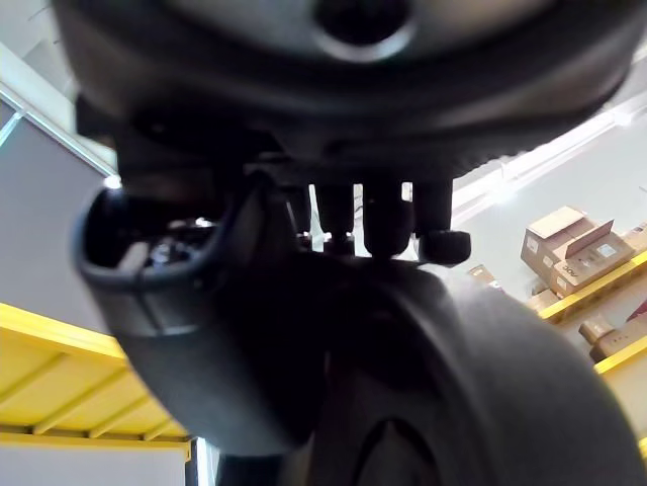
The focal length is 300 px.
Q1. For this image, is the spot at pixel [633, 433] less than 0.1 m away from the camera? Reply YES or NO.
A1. YES.

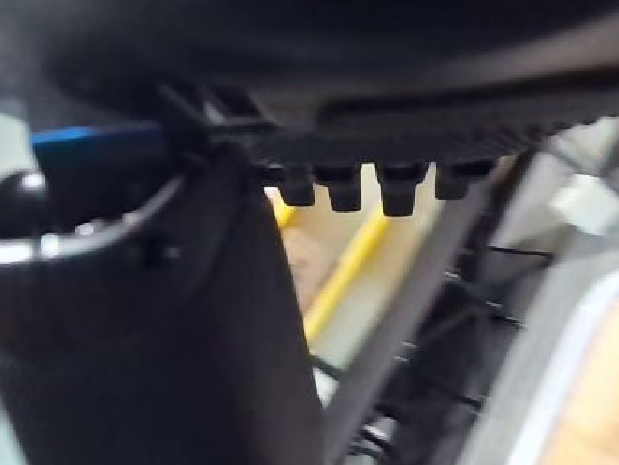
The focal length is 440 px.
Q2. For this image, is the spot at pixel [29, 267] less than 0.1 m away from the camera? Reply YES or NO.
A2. YES.

